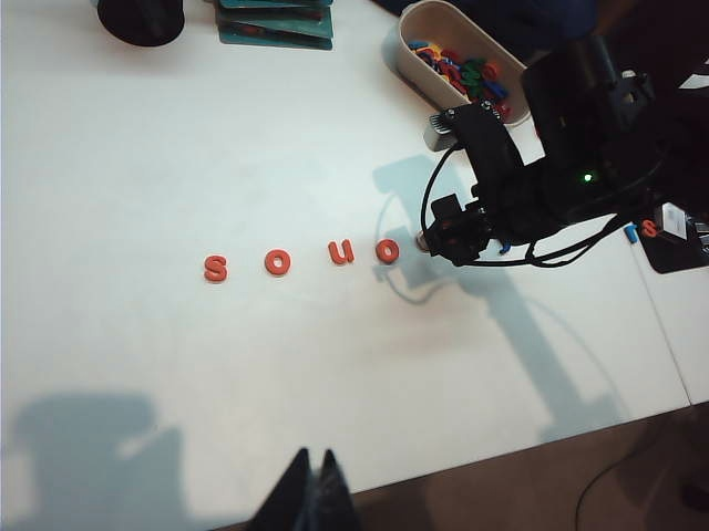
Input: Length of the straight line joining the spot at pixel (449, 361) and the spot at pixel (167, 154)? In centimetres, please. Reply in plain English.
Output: About 34.2 cm.
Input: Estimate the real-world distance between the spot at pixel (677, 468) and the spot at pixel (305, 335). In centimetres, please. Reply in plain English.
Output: It comes to 143.2 cm.
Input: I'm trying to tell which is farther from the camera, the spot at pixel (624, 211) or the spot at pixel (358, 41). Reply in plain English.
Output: The spot at pixel (358, 41), by depth.
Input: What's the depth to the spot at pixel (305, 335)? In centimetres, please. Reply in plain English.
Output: The depth is 46.6 cm.
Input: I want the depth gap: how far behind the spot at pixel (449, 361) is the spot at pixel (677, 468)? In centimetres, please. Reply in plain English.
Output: My estimate is 91.8 cm.
